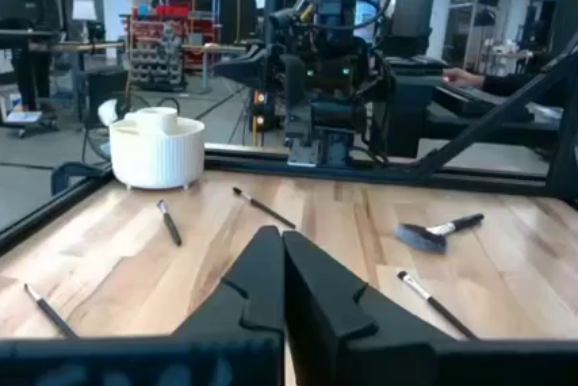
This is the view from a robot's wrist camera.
Compared with the jaws, the dark-handled brush at (424, 237) is off to the right.
The fingertips would draw even with the dark-handled brush at (424, 237) after a forward move of 304 mm.
